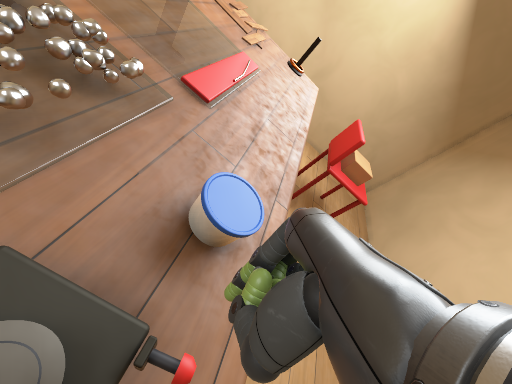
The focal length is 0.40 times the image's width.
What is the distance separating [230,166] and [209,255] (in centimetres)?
20.7

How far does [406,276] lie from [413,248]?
7.758 ft

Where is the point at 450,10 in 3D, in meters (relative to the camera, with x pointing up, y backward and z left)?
(1.459, -1.755, -1.564)

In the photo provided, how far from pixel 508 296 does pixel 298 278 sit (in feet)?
6.57

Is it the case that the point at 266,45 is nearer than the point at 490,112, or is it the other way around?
the point at 266,45

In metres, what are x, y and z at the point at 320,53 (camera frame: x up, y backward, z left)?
(1.377, -2.170, -0.641)

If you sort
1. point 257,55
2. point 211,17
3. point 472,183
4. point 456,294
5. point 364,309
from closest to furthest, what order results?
point 364,309, point 211,17, point 257,55, point 456,294, point 472,183

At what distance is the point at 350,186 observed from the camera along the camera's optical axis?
5.331 ft

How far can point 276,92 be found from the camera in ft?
2.87

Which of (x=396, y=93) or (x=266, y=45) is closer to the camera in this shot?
(x=266, y=45)

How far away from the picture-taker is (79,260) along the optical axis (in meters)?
0.24

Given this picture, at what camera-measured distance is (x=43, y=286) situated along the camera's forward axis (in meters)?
0.17

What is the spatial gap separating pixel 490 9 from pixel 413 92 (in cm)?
68.6

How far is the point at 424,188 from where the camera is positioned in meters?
2.28

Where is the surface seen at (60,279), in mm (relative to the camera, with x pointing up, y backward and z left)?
(-72, -181, 162)

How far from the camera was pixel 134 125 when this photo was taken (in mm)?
377

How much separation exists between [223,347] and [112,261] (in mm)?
178

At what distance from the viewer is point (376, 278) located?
0.239 ft

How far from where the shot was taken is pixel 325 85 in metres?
2.33

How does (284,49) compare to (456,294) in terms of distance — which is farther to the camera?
(284,49)

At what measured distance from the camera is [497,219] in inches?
62.80

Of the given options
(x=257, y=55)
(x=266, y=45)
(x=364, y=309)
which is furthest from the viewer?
(x=266, y=45)

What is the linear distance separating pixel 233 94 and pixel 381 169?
2.64 meters
